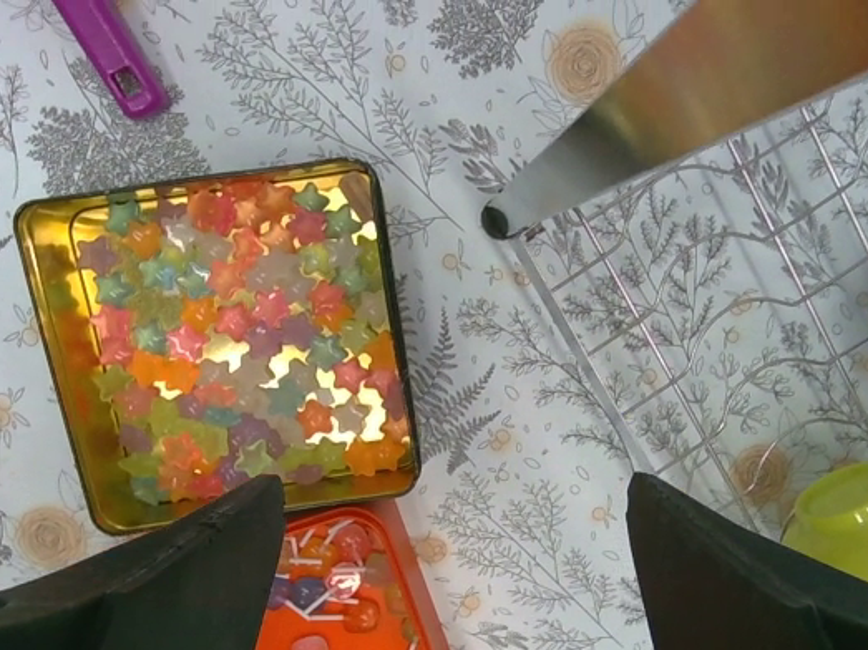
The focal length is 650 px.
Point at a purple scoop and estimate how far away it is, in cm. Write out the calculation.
Pixel: (102, 32)
Opposite edges: (92, 65), (133, 39)
Size in pixels = √((133 - 92)² + (65 - 39)²) = 49 px
Physical size ≈ 2.3 cm
Distance from the camera = focal length × physical size / size in pixels = 650 × 2.3 / 49 = 30.5 cm
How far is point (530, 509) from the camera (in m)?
0.399
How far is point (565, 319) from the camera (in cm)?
37.6
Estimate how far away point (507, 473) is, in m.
0.394
